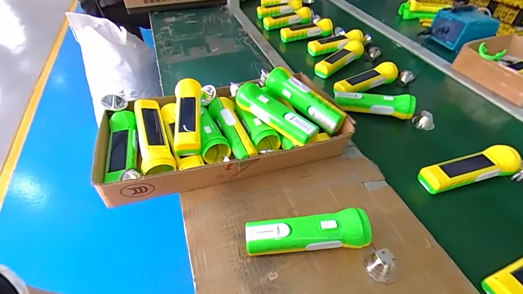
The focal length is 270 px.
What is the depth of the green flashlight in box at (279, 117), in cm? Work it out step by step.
Opposite edges: (231, 85), (311, 140)
Actual span ≈ 17.5 cm
Span in pixels = √((311 - 231)² + (140 - 85)²) = 97 px
Depth = focal length × actual span / span in pixels = 270 × 17.5 / 97 = 48.7 cm
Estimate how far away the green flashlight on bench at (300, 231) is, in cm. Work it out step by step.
Opposite edges: (245, 236), (371, 227)
Actual span ≈ 17.4 cm
Span in pixels = √((371 - 245)² + (236 - 227)²) = 126 px
Depth = focal length × actual span / span in pixels = 270 × 17.4 / 126 = 37.3 cm
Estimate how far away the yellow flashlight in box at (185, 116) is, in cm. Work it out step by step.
Opposite edges: (188, 77), (187, 155)
Actual span ≈ 14.1 cm
Span in pixels = √((188 - 187)² + (155 - 77)²) = 78 px
Depth = focal length × actual span / span in pixels = 270 × 14.1 / 78 = 48.8 cm
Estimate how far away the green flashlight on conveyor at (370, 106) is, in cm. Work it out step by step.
Opposite edges: (334, 101), (416, 103)
Actual span ≈ 18.0 cm
Span in pixels = √((416 - 334)² + (103 - 101)²) = 82 px
Depth = focal length × actual span / span in pixels = 270 × 18.0 / 82 = 59.3 cm
